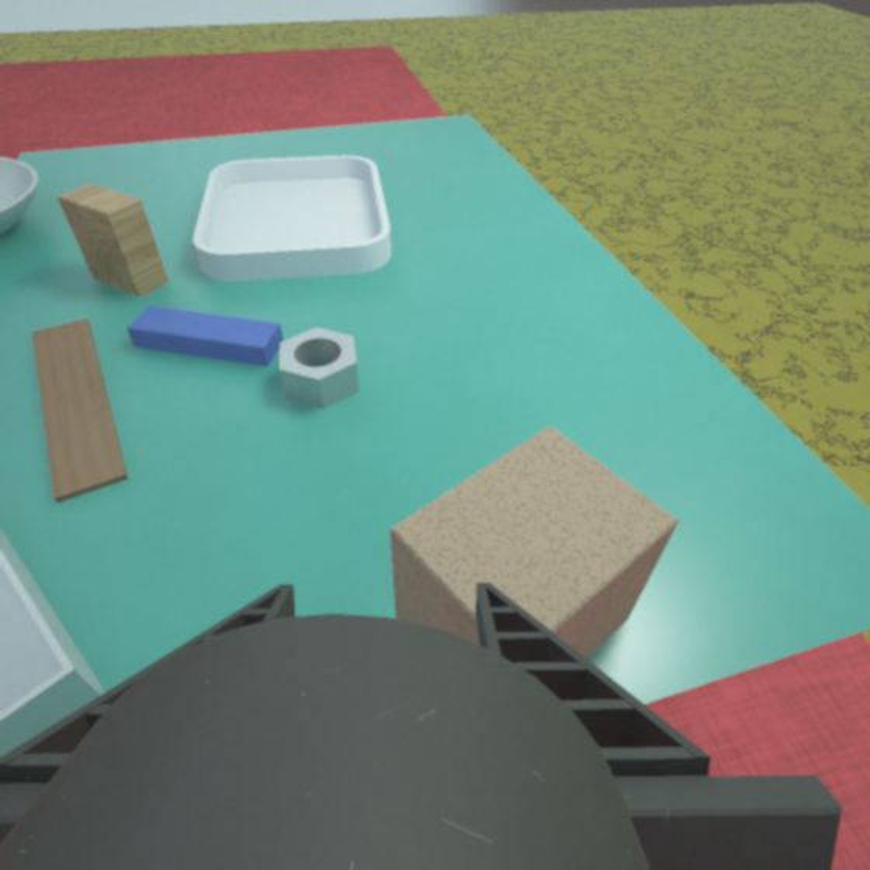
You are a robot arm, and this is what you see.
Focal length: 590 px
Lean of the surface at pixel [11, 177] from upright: 41°
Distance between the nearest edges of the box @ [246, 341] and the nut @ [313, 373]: 0.01 metres
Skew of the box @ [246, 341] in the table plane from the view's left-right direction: 12°
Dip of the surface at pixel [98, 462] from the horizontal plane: 0°
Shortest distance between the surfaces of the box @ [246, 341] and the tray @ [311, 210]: 0.05 metres
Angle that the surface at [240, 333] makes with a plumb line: 90°
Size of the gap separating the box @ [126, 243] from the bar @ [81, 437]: 0.03 metres
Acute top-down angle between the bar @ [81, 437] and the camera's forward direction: 30°
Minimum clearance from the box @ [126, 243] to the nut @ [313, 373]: 0.13 metres
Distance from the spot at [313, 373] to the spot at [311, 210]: 0.22 metres
